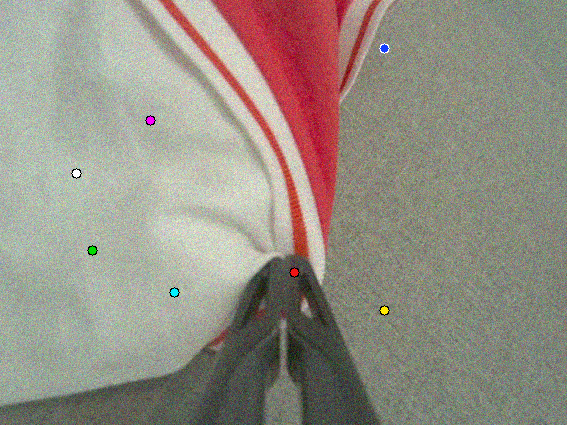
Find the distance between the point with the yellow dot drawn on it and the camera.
Approx. 14.4 cm
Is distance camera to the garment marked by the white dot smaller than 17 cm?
Yes
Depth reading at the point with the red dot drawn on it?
Approx. 9.2 cm
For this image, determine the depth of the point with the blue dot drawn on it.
Approx. 20.6 cm
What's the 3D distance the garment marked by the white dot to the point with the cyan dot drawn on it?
Approx. 4.2 cm
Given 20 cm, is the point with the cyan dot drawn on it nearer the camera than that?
Yes
